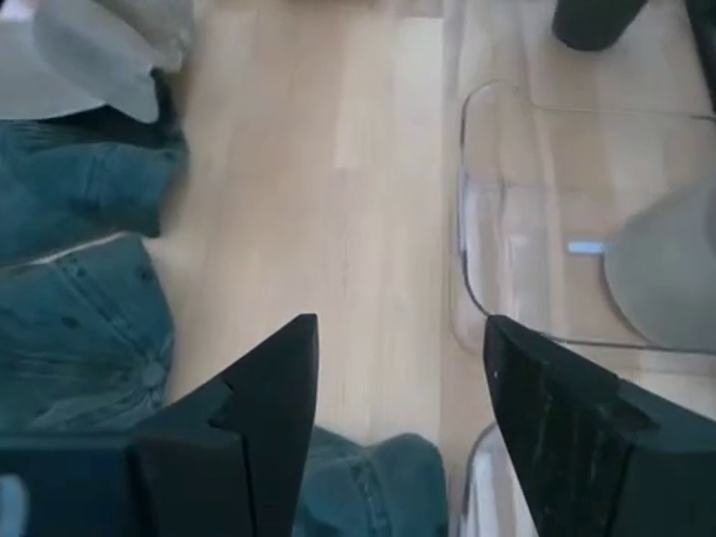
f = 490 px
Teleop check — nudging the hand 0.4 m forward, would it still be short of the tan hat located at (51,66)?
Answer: Nope
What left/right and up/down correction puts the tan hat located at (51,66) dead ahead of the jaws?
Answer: Left 0.248 m; up 0.072 m
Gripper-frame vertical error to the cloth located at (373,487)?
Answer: Down 0.152 m
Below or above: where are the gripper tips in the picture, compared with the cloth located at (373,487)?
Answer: Above
